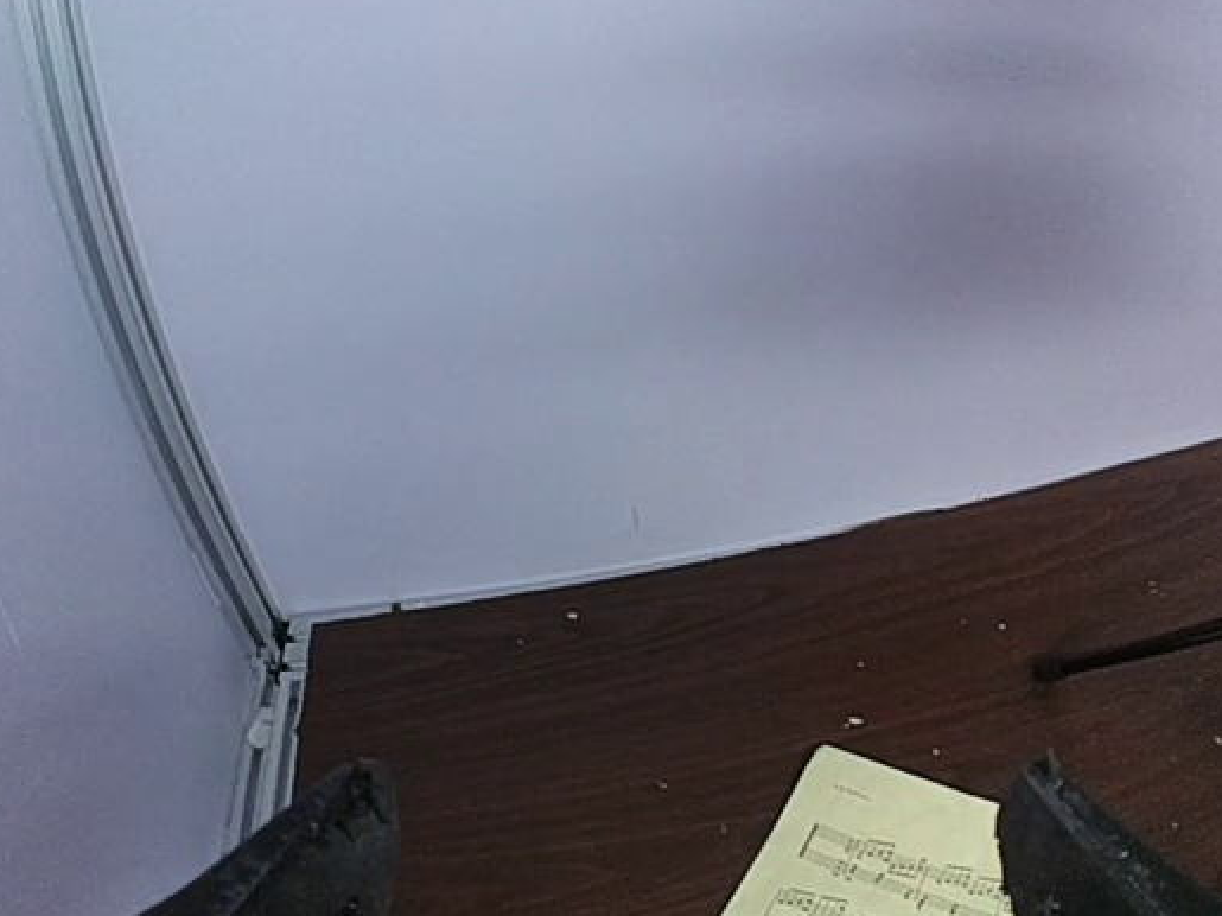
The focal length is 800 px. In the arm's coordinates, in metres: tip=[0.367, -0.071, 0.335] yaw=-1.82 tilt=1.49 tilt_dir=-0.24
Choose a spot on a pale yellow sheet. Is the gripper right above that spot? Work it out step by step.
Pale yellow sheet: pixel (874, 862)
Where the gripper would land: below the picture
Gap right in the picture ~ 0.081 m
Gap up in the picture ~ 0.155 m
Picture right, in the arm's axes = (cos(yaw), sin(yaw)) = (cos(-1.82), sin(-1.82)) = (-0.247, -0.969)
Picture up, in the arm's axes = (-sin(yaw), cos(yaw)) = (0.969, -0.247)
Move = gap right * picture right + gap up * picture up = 0.081 * (-0.247, -0.969) + 0.155 * (0.969, -0.247) = (0.130, -0.117) m
Target = tip + move = (0.367, -0.071) + (0.130, -0.117) = (0.497, -0.188) m
Length of the move = sqrt(0.130**2 + (-0.117)**2) = 0.175 m
Lined up (within 0.02 m)? 0.175 >= 0.02, so no
